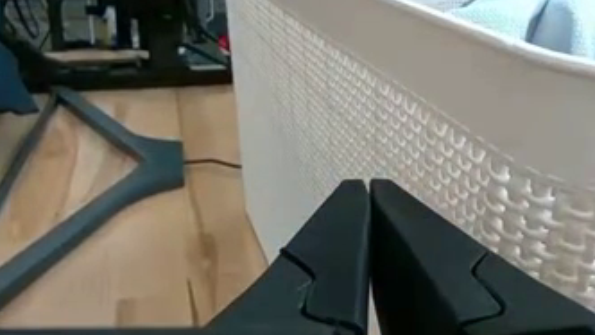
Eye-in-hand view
The 3D distance between the point at [402, 158] and the point at [556, 282] comes to 5.4 centimetres.
The distance from the camera to the point at [556, 282] is 11.0 centimetres.
The segment joining the point at [474, 70] and the point at [348, 52] has a length of 7.2 centimetres.
The estimated distance from the point at [131, 54] to the point at [325, 307] is 78.0 centimetres.
